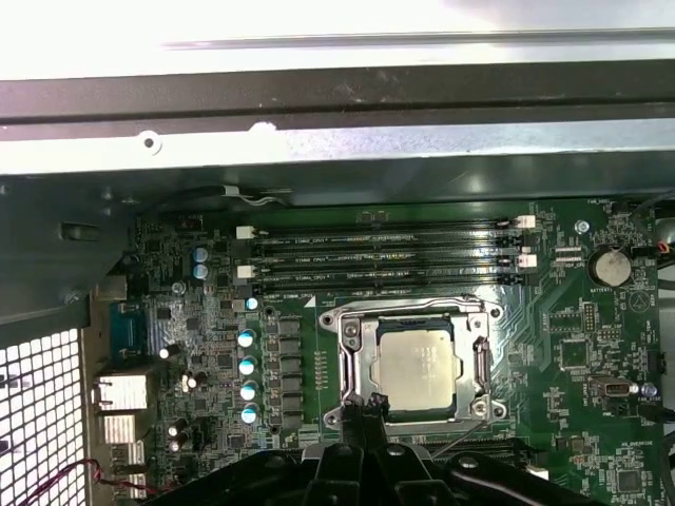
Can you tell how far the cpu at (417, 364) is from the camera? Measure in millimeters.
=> 228
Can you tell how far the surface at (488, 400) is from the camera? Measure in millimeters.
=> 233
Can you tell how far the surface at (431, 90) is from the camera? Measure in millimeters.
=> 84
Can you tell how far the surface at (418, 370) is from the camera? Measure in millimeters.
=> 228
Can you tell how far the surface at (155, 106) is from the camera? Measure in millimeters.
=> 83
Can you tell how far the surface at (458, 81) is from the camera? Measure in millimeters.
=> 84
